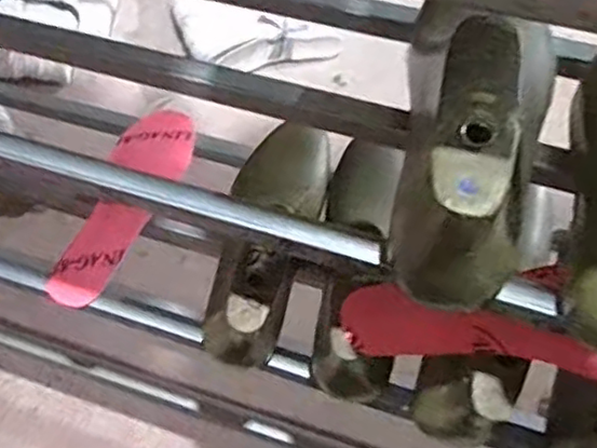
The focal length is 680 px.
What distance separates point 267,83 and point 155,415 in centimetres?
61.1

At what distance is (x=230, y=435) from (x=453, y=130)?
2.359 ft

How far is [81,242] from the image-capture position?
24.65 inches

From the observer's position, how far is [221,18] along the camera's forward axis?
1302mm

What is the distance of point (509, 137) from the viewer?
1.044 ft

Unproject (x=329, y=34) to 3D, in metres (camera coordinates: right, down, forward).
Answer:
(0.053, -0.363, 1.311)

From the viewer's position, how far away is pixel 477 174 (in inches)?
12.17

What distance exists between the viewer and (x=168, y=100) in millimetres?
1296

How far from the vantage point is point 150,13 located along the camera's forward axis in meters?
1.40

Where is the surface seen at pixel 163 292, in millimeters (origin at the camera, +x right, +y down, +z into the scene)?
(-221, 110, 1073)

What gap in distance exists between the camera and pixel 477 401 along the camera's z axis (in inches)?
18.94

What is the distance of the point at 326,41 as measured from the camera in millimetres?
1323

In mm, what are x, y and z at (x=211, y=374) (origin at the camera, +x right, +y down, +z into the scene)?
(-127, 213, 951)

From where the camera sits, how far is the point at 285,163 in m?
0.65

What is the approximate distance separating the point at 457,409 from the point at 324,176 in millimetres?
251
